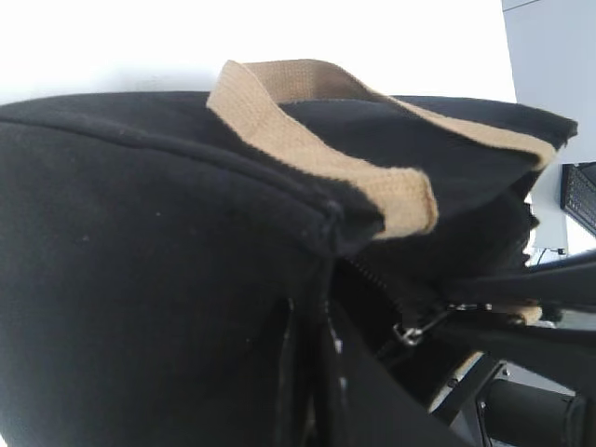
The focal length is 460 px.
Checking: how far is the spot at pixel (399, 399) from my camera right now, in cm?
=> 7.6cm.
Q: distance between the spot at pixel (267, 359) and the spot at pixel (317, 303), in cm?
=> 1.9cm.
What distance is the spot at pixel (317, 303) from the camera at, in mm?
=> 99mm.
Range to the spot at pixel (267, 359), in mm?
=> 84mm.
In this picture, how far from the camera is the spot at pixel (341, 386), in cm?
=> 7.7cm.
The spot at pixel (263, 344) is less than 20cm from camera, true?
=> Yes.
